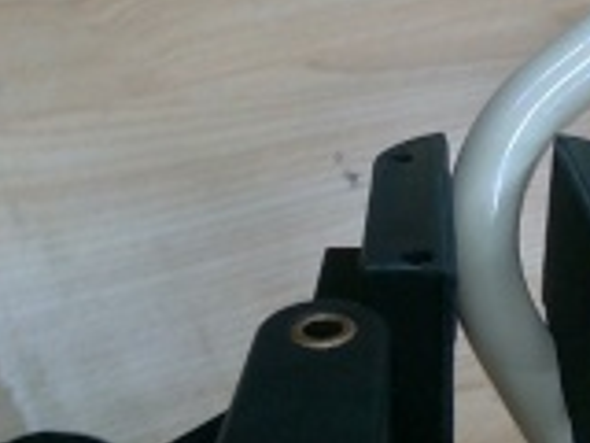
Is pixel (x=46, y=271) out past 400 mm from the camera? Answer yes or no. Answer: No.
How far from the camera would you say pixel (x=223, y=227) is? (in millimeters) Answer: About 199 mm.
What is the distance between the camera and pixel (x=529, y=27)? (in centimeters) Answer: About 25.0 cm.
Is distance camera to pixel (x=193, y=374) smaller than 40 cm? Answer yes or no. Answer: Yes.
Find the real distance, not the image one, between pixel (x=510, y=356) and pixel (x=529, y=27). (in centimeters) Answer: About 18.0 cm.
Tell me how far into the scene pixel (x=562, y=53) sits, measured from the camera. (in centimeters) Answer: About 9.6 cm.
